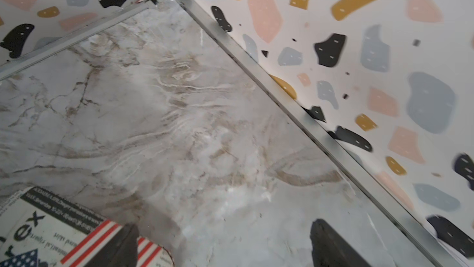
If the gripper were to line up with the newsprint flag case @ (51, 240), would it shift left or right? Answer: left
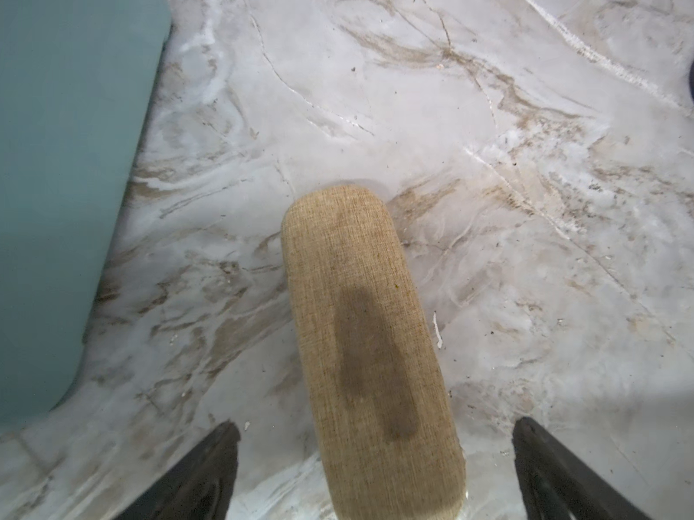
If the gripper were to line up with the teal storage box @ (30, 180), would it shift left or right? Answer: left
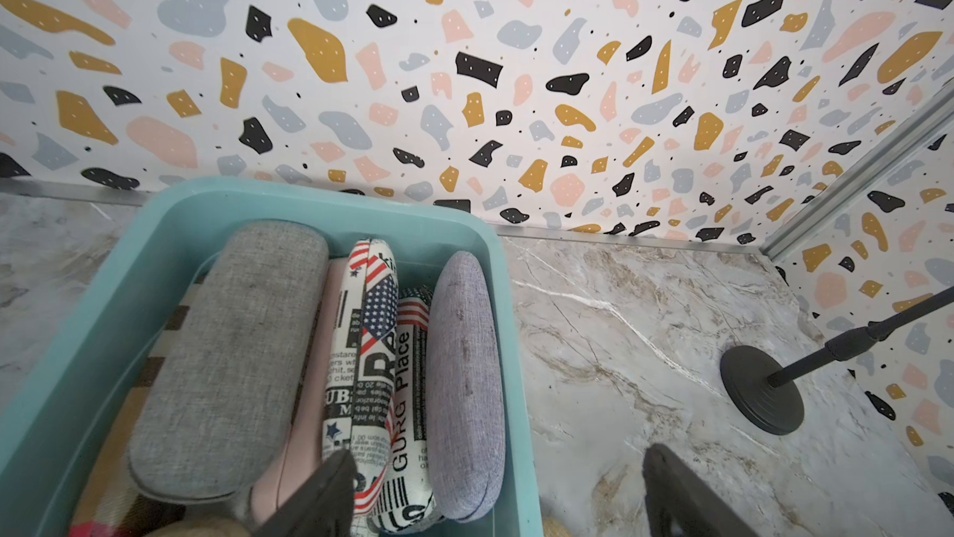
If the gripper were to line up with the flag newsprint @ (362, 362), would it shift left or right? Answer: left
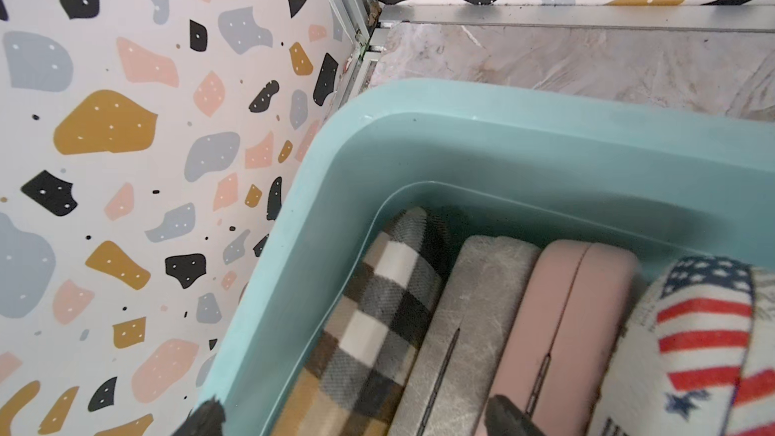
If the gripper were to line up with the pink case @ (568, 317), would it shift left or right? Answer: right
